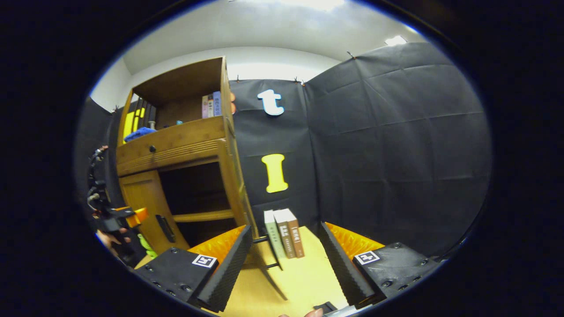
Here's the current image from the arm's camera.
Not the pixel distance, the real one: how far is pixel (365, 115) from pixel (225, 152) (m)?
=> Around 0.852 m.
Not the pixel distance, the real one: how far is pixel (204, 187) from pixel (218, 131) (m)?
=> Around 0.518 m.
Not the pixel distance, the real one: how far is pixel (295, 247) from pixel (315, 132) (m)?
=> Around 0.944 m.
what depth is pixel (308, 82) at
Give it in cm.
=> Looks like 114.8 cm.
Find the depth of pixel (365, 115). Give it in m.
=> Its depth is about 0.711 m.
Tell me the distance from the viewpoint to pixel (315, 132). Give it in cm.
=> Somewhere near 111.4 cm.
